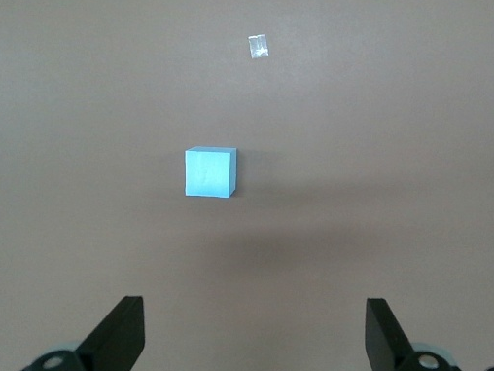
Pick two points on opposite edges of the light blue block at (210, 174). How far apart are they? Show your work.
True size ≈ 6.5 cm
Edge pixels: (210, 147), (210, 196)
Size in pixels = 196 - 147 = 49 px
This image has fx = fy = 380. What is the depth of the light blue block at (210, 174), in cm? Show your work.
Depth = focal length * true size / size in pixels = 380 * 6.5 / 49 = 50.4 cm
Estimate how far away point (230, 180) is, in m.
0.51
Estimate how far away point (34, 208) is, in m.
0.58
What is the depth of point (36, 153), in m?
0.56
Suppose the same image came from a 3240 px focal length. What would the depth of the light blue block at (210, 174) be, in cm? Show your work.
Depth = focal length * true size / size in pixels = 3240 * 6.5 / 49 = 429.8 cm
